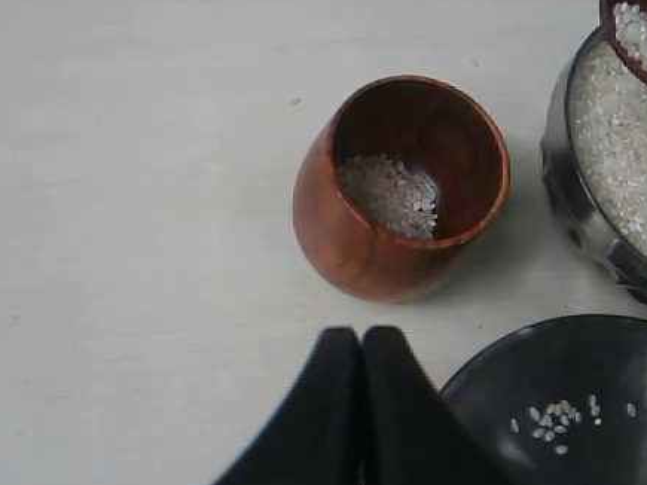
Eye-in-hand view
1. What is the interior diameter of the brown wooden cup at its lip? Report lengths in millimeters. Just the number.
63
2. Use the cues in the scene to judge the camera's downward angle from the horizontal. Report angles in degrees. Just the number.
68
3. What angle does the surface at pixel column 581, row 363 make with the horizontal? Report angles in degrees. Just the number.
24
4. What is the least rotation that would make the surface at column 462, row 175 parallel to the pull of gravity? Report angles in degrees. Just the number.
2
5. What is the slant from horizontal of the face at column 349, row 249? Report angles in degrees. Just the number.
84
